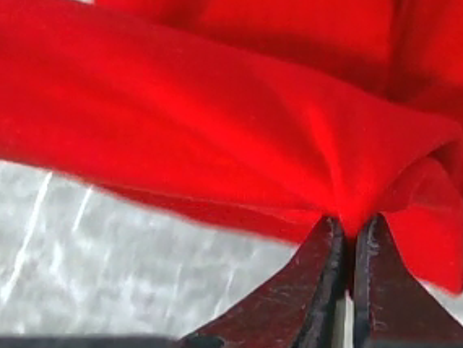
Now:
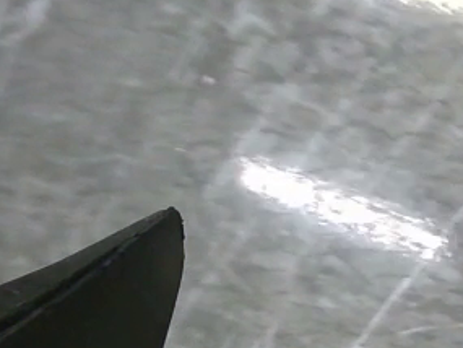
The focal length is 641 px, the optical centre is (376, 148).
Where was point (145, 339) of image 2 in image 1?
on the gripper
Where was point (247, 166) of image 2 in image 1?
hidden
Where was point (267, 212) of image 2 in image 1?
hidden
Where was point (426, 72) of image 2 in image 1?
out of view
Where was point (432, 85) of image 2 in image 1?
out of view
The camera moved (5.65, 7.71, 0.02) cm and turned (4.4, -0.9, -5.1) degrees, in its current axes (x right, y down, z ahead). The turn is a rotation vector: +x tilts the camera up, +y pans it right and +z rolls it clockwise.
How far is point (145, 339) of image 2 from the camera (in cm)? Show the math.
Match in image 1: it moves with the camera, so can't triangulate
Estimated depth ~ 12.5 cm
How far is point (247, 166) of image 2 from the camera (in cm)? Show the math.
Match in image 1: hidden, so can't triangulate
Estimated depth ~ 31.6 cm
